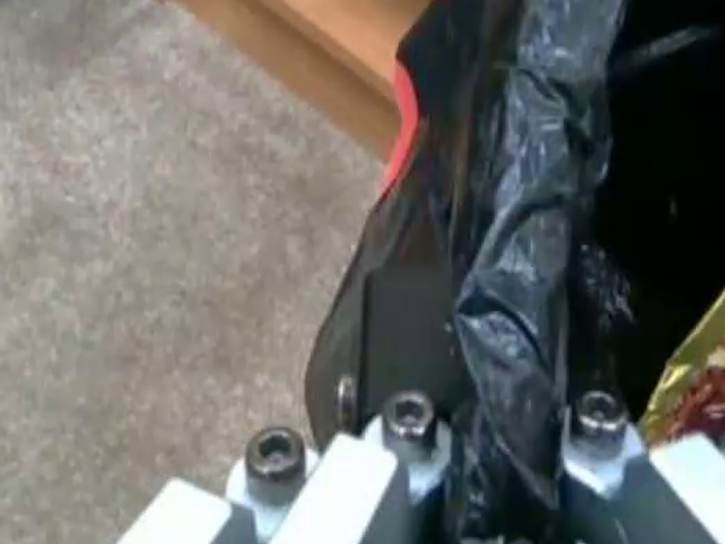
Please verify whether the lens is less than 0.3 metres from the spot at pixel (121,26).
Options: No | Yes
No
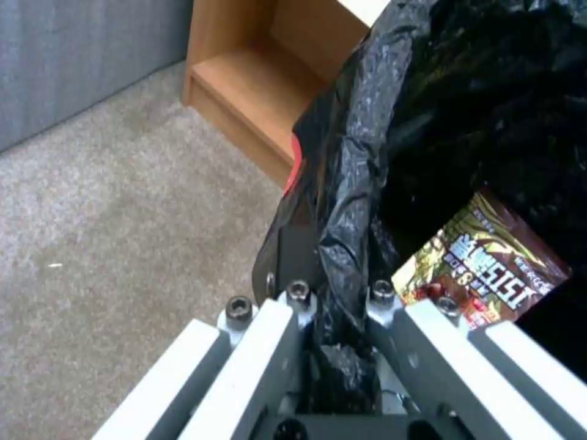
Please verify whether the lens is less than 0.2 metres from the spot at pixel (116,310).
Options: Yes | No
No
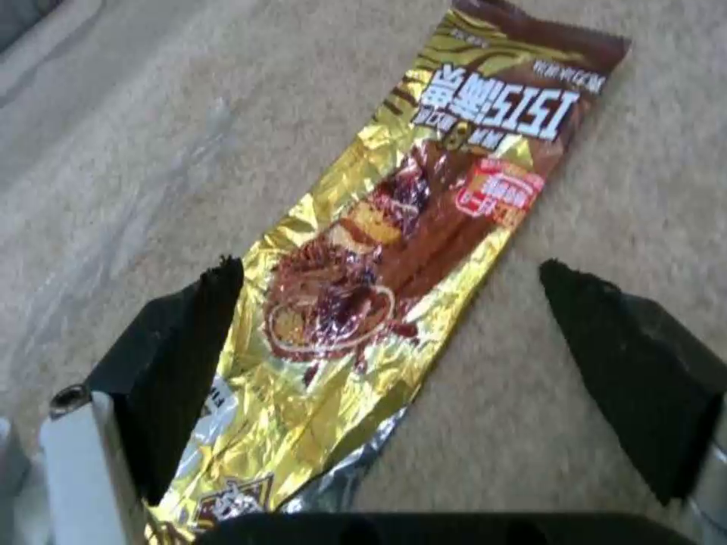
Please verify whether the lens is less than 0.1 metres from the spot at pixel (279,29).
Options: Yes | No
No
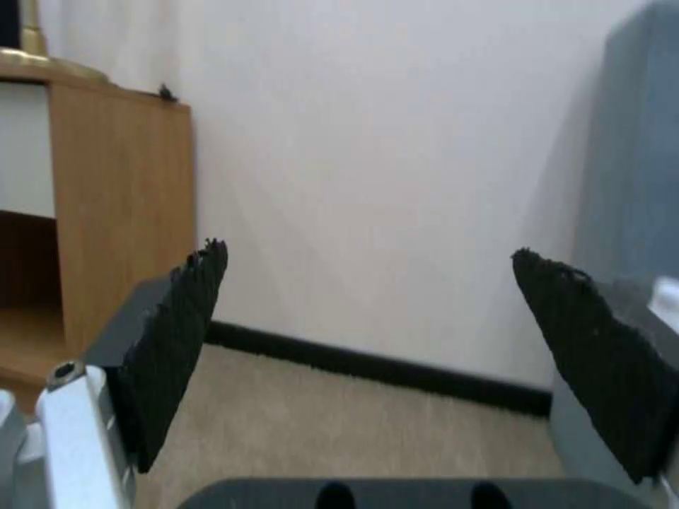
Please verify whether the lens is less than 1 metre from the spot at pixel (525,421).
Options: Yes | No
Yes
